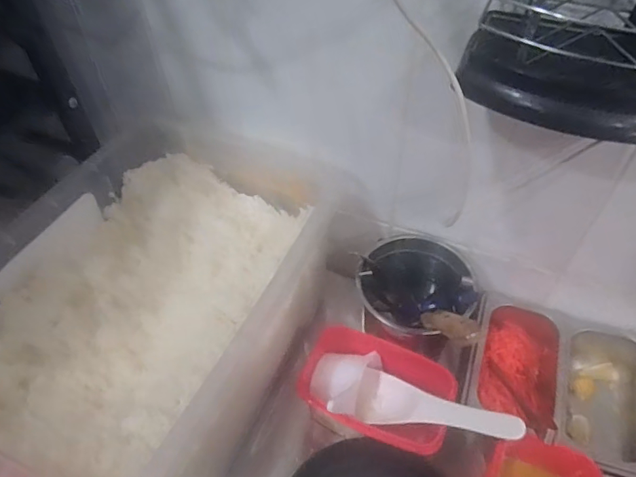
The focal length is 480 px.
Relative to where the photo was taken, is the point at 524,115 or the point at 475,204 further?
the point at 475,204

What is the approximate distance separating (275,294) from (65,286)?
0.817ft

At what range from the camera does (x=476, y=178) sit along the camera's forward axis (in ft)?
1.68

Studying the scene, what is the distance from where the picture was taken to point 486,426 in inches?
18.22

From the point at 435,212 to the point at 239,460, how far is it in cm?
36.5

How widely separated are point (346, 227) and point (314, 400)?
21.8 centimetres

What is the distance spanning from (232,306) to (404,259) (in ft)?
0.70

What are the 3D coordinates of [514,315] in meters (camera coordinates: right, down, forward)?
(0.265, 0.104, 0.650)

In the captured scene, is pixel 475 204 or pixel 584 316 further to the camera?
pixel 584 316

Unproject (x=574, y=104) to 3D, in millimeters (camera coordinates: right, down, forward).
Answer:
(174, -91, 328)

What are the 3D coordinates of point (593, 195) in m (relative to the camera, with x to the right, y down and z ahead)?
(0.272, -0.042, 0.476)

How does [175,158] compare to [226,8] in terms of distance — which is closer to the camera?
[226,8]

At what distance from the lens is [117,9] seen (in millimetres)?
535

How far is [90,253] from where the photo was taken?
562 mm

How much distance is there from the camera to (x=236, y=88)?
55.8 centimetres

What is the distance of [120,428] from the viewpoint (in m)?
0.43

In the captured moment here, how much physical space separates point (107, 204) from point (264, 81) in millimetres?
244

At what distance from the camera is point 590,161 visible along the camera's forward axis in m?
0.45

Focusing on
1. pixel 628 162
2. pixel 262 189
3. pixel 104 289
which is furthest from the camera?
pixel 262 189

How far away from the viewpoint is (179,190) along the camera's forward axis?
2.001ft

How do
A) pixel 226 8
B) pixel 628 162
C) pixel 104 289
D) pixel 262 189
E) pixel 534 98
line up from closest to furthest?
pixel 534 98 < pixel 628 162 < pixel 226 8 < pixel 104 289 < pixel 262 189

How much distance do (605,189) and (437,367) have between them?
25.1 centimetres

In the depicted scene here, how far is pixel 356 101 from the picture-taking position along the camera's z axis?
50.2 cm
